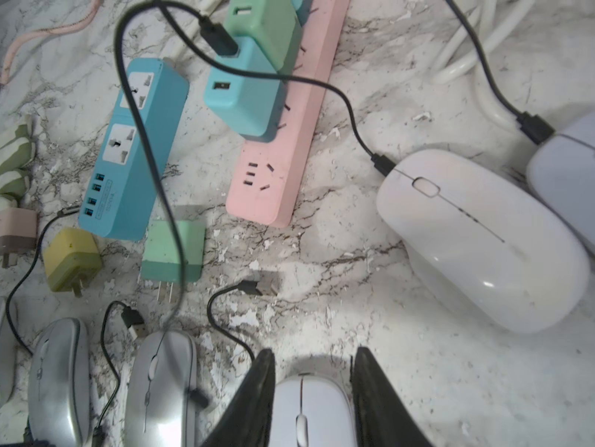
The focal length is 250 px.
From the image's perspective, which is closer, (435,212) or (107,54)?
(435,212)

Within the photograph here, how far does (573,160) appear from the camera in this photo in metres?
0.12

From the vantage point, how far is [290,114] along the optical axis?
6.84 inches

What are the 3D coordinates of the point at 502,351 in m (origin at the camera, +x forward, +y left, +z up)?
(0.134, -0.114, -0.066)

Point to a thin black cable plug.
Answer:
(382,162)

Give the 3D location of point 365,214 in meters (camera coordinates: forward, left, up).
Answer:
(0.172, -0.048, 0.006)

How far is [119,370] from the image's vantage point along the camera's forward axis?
23.2cm

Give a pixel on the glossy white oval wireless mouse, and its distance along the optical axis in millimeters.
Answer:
(481, 239), 125 millimeters

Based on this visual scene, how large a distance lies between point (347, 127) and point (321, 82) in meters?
0.04

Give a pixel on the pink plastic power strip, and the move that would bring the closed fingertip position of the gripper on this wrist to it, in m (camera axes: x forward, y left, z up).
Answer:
[288, 147], offset (0.075, 0.010, 0.098)

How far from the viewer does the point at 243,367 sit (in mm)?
187

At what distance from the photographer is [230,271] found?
8.05 inches

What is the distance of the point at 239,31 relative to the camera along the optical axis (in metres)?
0.14

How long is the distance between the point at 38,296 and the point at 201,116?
0.874 ft

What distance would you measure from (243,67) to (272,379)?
144mm

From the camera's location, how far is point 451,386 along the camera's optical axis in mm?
140

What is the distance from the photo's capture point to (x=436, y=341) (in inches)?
5.74

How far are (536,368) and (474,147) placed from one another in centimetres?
12.1

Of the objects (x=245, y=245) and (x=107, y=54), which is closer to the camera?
(x=245, y=245)

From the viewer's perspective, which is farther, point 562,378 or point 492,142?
point 492,142
